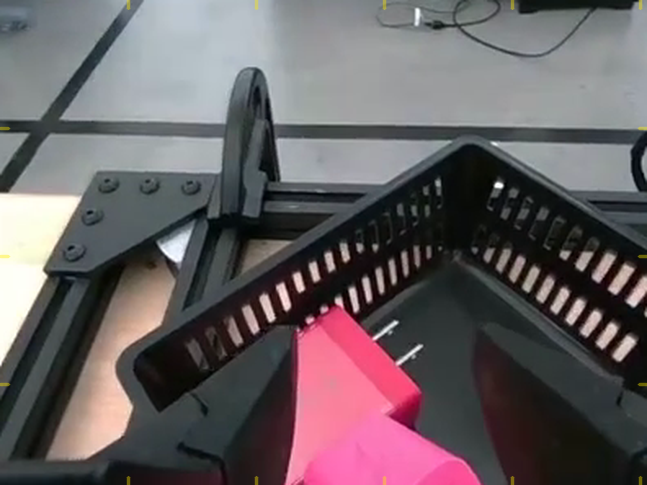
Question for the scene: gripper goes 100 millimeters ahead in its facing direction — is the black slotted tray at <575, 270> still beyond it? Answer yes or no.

No.

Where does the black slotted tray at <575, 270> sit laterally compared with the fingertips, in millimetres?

78 millimeters right.

